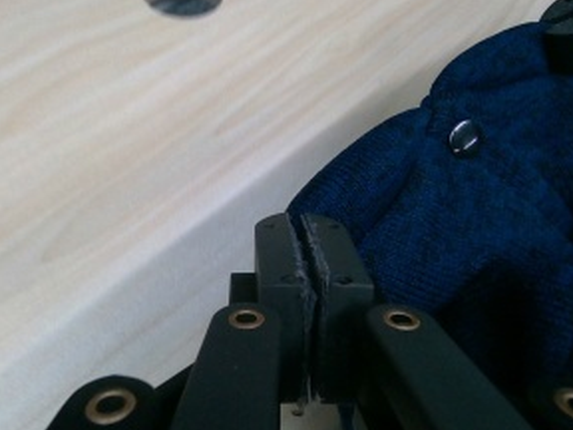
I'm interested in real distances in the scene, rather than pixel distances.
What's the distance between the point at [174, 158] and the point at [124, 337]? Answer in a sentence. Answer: The 3D distance between the point at [174, 158] and the point at [124, 337] comes to 88 mm.
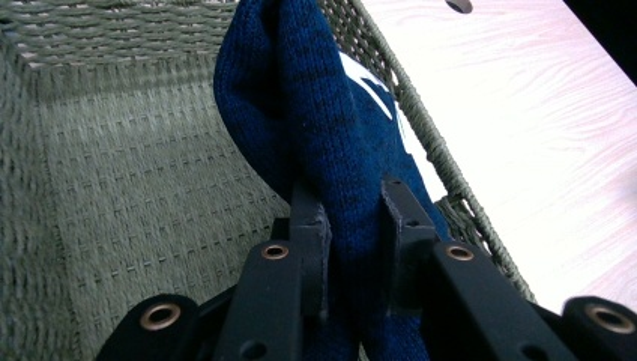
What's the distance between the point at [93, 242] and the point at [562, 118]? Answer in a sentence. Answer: The 3D distance between the point at [93, 242] and the point at [562, 118] comes to 569 mm.
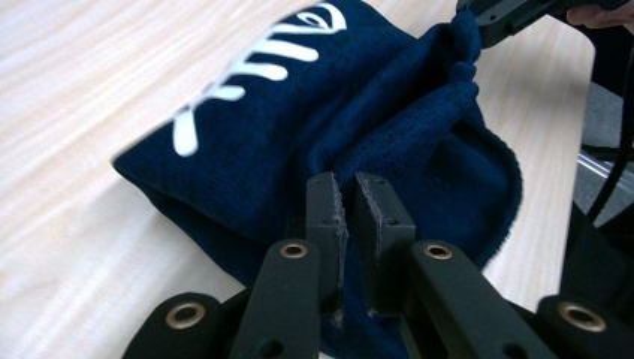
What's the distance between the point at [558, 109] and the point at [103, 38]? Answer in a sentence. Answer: The 3D distance between the point at [558, 109] and the point at [103, 38] comes to 366 mm.
